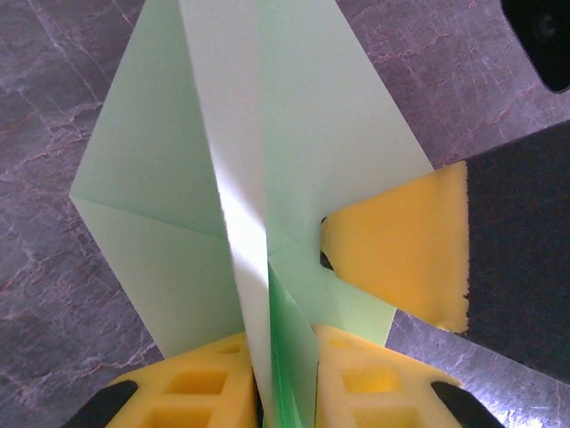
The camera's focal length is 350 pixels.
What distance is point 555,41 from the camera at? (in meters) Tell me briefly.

The image puts point 555,41 at a depth of 0.116 m.

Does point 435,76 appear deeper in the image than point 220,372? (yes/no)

yes

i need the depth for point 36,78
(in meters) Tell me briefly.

The z-distance from the camera to point 36,78 is 0.093 m.

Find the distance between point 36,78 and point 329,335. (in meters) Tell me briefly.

Between point 36,78 and point 329,335, the distance is 0.101 m.

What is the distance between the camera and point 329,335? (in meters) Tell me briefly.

The depth at point 329,335 is 0.083 m.

